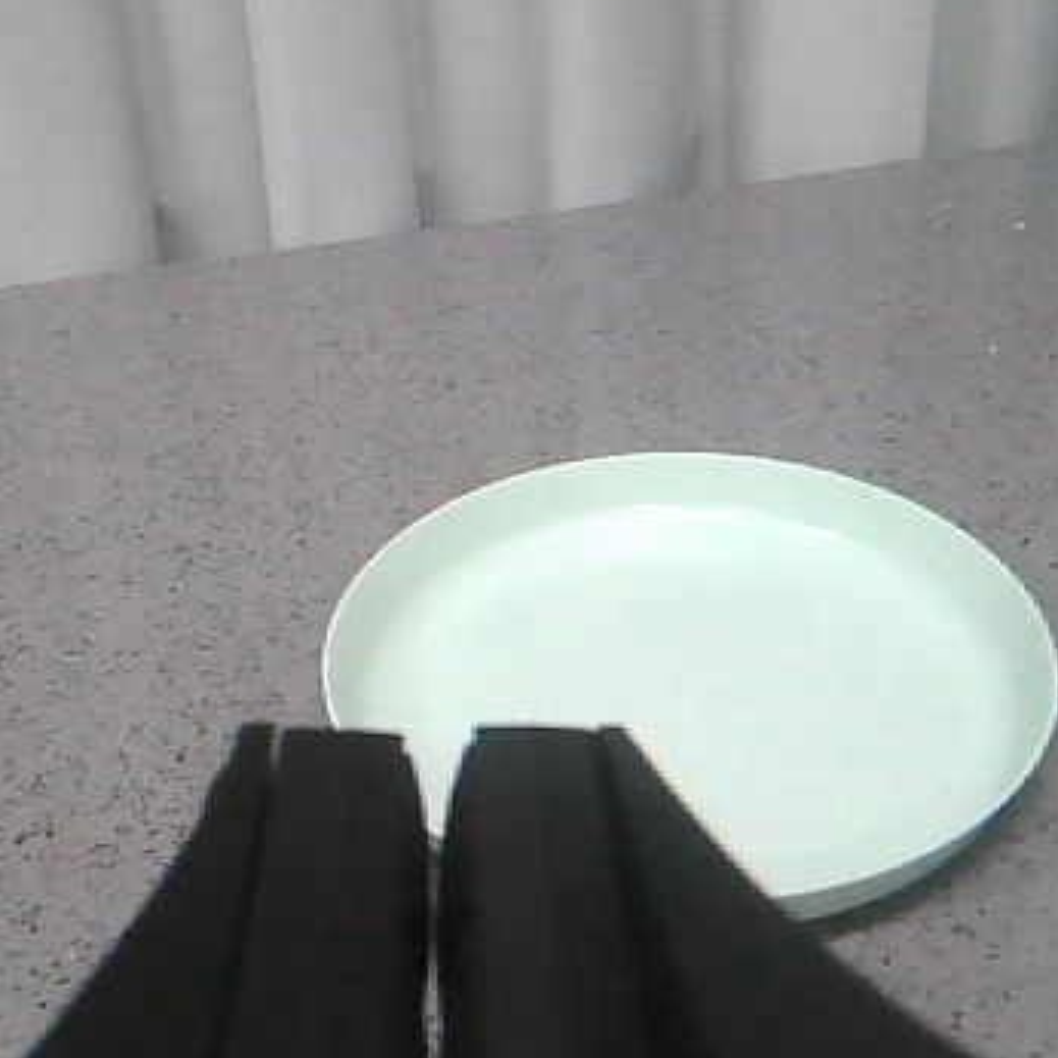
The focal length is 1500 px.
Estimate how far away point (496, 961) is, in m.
0.089
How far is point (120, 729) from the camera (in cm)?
41.0
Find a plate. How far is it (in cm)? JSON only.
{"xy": [827, 665], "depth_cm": 40.3}
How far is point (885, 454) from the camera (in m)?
0.501
